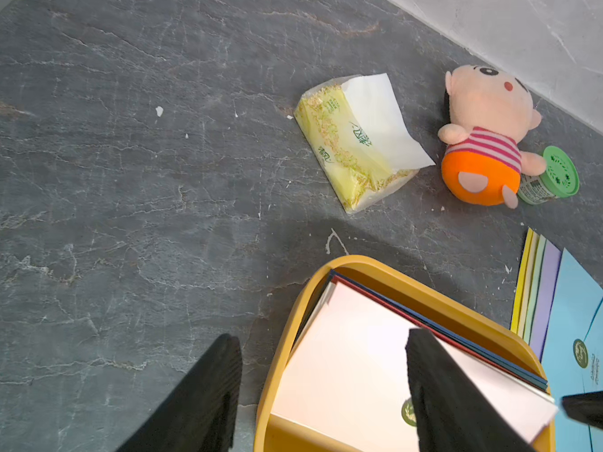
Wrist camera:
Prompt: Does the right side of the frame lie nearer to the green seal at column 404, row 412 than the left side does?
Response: yes

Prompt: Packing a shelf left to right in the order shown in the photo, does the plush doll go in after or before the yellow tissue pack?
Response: after

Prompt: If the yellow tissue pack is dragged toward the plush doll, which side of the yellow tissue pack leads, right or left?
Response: right

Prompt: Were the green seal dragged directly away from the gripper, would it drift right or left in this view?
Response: right

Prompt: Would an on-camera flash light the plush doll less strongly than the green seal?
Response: yes

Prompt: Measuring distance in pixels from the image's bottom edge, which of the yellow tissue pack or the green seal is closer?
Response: the green seal

